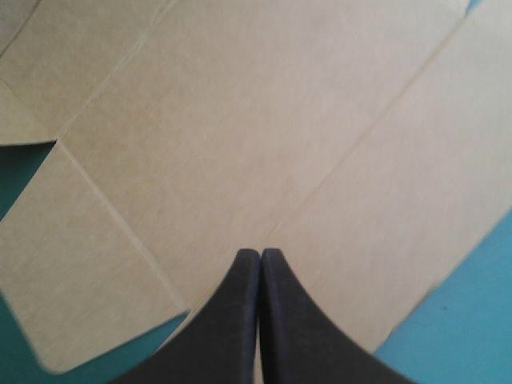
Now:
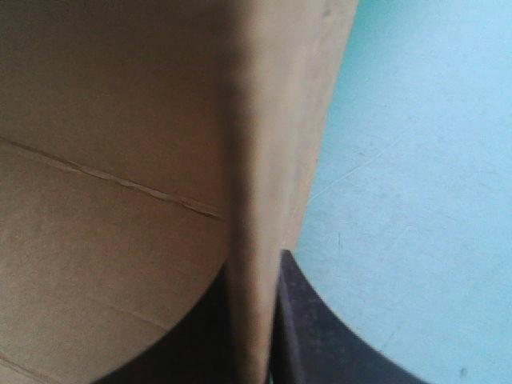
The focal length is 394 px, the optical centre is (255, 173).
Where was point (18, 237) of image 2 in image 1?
[72, 90]
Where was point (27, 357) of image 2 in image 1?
[111, 134]
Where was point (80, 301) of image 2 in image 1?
[124, 103]
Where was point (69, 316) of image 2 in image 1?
[122, 111]
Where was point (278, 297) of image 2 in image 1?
on the gripper
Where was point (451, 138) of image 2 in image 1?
out of view
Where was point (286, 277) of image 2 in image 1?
on the gripper
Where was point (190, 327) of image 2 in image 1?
on the gripper
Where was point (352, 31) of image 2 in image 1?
out of view
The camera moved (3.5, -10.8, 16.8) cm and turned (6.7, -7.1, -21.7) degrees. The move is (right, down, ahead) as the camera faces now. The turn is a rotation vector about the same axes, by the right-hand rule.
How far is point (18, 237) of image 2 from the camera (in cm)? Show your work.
Same point in image 1: (72, 90)
Lens distortion: small
Without the rotation = (72, 90) rotated by (-6.7, 7.1, 21.7) degrees = (163, 90)
Disparity in y = 90 − 237 = -147 px
Pixels from centre = 90 − 173 = -83 px
Depth = (focal length × move down − pixels from centre × move ahead) ÷ disparity = (394 × (-10.8) − (-83) × 16.8) ÷ (-147) = (-4255.2 − (-1394.4)) ÷ (-147) = -2860.8 ÷ (-147) = 19.5 cm
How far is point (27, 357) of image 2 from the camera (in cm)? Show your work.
Same point in image 1: (111, 134)
Lens distortion: small
Without the rotation = (111, 134) rotated by (-6.7, 7.1, 21.7) degrees = (179, 140)
Disparity in y = 140 − 357 = -217 px
Pixels from centre = 140 − 173 = -33 px
Depth = (focal length × move down − pixels from centre × move ahead) ÷ disparity = (394 × (-10.8) − (-33) × 16.8) ÷ (-217) = (-4255.2 − (-554.4)) ÷ (-217) = -3700.8 ÷ (-217) = 17.1 cm
